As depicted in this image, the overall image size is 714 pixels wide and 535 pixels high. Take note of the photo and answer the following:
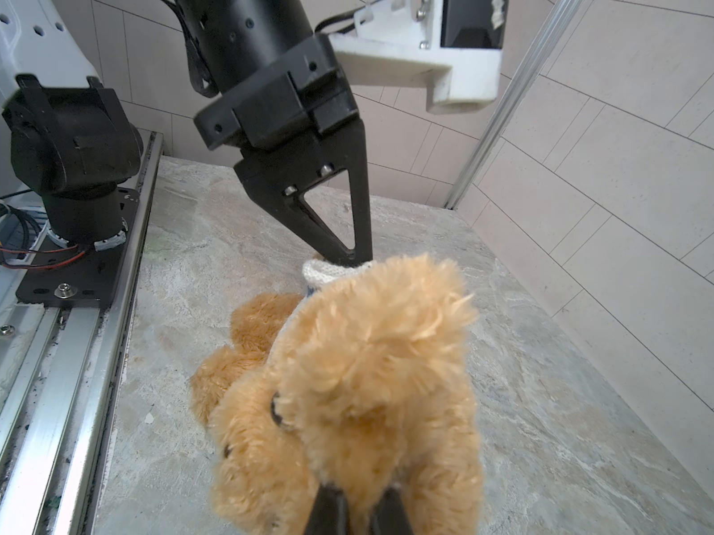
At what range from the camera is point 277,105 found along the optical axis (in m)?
0.127

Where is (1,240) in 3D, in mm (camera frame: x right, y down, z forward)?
(-361, -27, 299)

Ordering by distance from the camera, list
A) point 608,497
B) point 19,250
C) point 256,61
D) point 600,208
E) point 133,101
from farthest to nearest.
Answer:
point 600,208 → point 133,101 → point 608,497 → point 19,250 → point 256,61

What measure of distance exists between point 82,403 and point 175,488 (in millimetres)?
104

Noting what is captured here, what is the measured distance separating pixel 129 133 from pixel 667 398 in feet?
2.644

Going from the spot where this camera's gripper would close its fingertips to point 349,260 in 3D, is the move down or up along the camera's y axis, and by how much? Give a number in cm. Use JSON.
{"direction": "up", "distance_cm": 6.0}

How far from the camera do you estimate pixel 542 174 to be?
69.6cm

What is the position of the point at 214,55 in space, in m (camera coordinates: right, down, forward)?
(-0.068, -0.094, 0.148)

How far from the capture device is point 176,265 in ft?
1.213

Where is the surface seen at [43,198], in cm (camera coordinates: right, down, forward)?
(-30.4, -6.3, 28.9)

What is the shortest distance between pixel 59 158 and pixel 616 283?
0.789m

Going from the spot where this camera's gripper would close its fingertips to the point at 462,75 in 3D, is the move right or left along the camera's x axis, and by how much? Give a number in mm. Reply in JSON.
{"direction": "right", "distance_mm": 53}

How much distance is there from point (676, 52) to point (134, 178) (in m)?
0.877

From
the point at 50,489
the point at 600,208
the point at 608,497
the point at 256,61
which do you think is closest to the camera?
the point at 256,61

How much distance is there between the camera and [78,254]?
31.2cm

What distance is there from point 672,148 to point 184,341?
764 mm

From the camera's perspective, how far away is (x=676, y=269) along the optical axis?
49.7cm

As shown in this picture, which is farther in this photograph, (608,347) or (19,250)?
(608,347)

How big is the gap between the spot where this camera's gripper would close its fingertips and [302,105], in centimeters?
12.7

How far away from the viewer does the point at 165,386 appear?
266 mm

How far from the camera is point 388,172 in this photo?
2.620 feet

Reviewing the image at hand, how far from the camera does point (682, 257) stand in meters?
0.493

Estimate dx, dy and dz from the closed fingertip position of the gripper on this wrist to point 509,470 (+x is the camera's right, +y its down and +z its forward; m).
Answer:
(0.176, 0.158, 0.241)

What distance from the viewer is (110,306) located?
0.301m

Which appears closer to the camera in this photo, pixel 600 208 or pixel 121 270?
pixel 121 270

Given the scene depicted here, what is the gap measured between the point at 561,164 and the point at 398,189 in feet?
1.196
